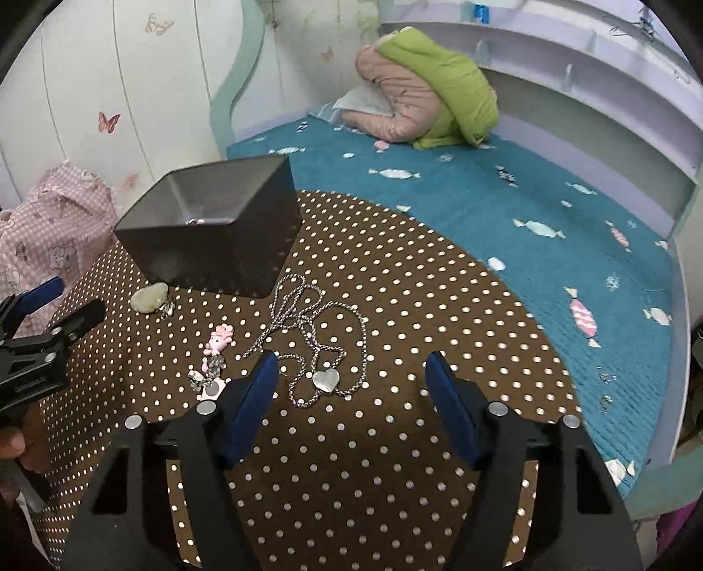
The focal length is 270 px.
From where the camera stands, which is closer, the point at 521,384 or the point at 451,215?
the point at 521,384

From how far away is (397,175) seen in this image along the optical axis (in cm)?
85.1

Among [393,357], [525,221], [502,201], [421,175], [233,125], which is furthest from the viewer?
[233,125]

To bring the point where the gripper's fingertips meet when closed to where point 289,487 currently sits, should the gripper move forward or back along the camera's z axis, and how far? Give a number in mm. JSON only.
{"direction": "back", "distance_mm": 20}

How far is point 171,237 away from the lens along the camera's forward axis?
15.4 cm

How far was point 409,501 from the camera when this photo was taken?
0.330 ft

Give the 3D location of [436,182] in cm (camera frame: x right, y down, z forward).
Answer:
(28.2, -34.1, 81.5)

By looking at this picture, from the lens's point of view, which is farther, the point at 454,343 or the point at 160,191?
the point at 160,191

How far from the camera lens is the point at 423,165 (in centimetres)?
89.7

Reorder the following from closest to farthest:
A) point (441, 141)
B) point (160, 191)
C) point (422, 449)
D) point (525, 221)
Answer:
point (422, 449), point (160, 191), point (525, 221), point (441, 141)

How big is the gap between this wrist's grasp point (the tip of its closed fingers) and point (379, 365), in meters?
0.030

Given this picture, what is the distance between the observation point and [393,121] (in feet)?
3.161

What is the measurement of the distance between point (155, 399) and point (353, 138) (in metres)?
1.222

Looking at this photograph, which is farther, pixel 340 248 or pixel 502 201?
pixel 502 201

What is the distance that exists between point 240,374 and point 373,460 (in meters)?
0.094

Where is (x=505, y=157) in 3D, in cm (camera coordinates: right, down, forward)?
(68.5, -57.0, 96.1)

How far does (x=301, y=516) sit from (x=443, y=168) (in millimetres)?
1019

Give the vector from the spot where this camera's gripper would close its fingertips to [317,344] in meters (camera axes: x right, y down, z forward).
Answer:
(-0.022, -0.001, 0.033)

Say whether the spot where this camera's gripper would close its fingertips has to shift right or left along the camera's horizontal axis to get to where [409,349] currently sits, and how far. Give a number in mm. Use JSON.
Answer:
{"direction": "right", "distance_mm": 34}

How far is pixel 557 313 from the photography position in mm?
464

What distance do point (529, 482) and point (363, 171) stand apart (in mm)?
935

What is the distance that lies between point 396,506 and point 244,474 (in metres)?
0.081

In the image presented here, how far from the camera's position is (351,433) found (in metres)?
0.128

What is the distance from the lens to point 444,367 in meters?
0.097

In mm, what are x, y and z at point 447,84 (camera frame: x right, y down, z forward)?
(379, -794, 799)

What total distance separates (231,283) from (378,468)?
0.504ft

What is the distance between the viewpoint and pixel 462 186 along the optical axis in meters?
0.794
